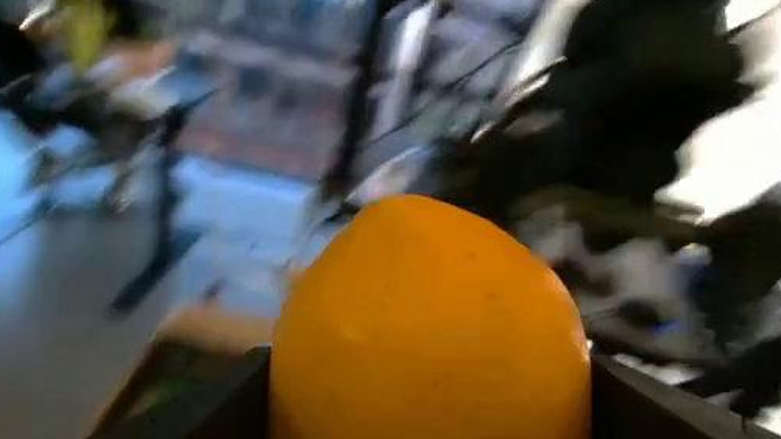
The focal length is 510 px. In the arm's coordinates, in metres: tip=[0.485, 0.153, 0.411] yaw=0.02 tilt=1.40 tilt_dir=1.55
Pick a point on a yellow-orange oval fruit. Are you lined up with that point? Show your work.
Yellow-orange oval fruit: at (431, 393)
Where the gripper would land if lowered straight down: (431, 366)
Gap right in the image ≈ -0.005 m
Gap up in the image ≈ -0.024 m
Image right, in the arm's axes = (cos(yaw), sin(yaw)) = (cos(0.02), sin(0.02)) = (1.000, 0.020)
Image up, in the arm's axes = (-sin(yaw), cos(yaw)) = (-0.020, 1.000)
Move = gap right × image right + gap up × image up = -0.005 × (1.000, 0.020) + (-0.024) × (-0.020, 1.000) = (-0.005, -0.024) m
New position = tip + move = (0.485, 0.153) + (-0.005, -0.024) = (0.480, 0.129) m
Length of the move = √((-0.005)² + (-0.024)²) = 0.025 m
Lined up (within 0.02 m)? 0.025 ≥ 0.02, so no
